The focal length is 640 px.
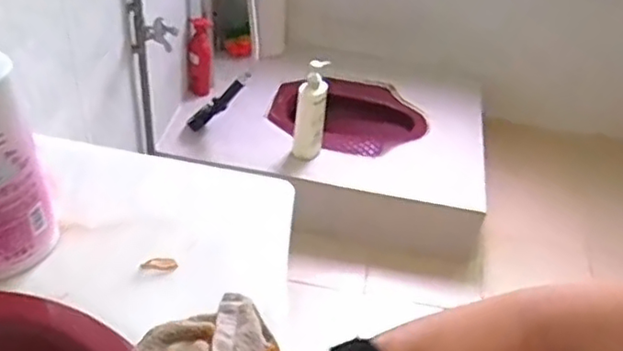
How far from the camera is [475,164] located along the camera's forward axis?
6.081ft

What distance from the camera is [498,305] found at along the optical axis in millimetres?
307

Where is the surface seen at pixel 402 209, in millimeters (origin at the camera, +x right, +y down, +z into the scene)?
(244, 90, 1735)

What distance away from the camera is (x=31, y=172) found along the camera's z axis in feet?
1.88

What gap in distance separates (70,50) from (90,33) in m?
0.09

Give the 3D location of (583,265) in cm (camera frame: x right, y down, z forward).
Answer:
(73.6, 24.3, 174.5)

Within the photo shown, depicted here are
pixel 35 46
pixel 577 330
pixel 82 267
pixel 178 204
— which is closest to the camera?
pixel 577 330

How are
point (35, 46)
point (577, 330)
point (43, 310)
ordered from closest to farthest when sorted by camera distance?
point (577, 330)
point (43, 310)
point (35, 46)

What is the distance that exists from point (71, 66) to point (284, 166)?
2.193 ft

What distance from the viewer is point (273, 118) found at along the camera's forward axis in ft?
6.32

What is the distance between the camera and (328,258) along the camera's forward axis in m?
1.85

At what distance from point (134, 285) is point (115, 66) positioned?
2.899 feet

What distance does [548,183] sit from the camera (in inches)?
89.76

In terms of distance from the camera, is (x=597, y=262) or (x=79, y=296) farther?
(x=597, y=262)

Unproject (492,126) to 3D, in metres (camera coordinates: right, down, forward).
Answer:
(0.650, -0.176, 2.304)

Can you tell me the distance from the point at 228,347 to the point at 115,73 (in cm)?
100.5

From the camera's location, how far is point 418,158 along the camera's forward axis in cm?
183.0

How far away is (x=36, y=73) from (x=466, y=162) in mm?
1197

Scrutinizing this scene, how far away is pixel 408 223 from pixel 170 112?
0.71 m

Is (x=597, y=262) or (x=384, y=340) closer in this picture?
(x=384, y=340)

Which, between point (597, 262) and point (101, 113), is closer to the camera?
point (101, 113)

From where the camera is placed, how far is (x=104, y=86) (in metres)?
1.36

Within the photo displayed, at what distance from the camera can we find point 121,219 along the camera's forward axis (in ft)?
2.25
